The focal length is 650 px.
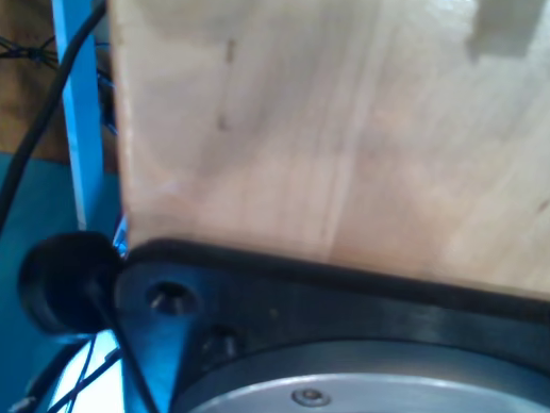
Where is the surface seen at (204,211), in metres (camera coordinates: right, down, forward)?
(-0.014, 0.001, 0.128)

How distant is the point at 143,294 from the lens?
5.44 inches

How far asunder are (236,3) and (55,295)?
0.077 m

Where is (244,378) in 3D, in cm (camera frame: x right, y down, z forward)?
(-0.7, 3.8, 14.2)

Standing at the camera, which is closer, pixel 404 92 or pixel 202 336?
pixel 404 92

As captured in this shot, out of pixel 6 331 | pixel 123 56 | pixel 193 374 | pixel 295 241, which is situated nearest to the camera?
pixel 123 56

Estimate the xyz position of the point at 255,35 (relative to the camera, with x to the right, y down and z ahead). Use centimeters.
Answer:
(-0.3, -2.6, 10.1)

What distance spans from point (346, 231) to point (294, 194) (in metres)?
0.014

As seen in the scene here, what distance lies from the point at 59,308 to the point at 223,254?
3.9 centimetres

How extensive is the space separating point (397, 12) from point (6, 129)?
3.541 ft

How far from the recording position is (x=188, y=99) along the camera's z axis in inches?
4.33

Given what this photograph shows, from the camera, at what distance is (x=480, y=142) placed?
11.1 centimetres

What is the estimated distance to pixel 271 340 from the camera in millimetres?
144

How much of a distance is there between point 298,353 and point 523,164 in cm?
5.9

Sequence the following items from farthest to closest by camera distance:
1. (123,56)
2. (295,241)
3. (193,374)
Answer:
(193,374) → (295,241) → (123,56)

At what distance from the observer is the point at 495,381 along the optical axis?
0.134 meters

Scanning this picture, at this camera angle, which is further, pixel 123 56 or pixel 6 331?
pixel 6 331

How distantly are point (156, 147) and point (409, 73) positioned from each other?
1.80 inches

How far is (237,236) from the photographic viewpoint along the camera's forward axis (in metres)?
0.132

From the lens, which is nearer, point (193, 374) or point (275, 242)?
point (275, 242)

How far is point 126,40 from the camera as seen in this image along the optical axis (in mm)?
103

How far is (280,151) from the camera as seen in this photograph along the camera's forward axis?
0.116 m

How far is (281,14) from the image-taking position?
0.098 meters
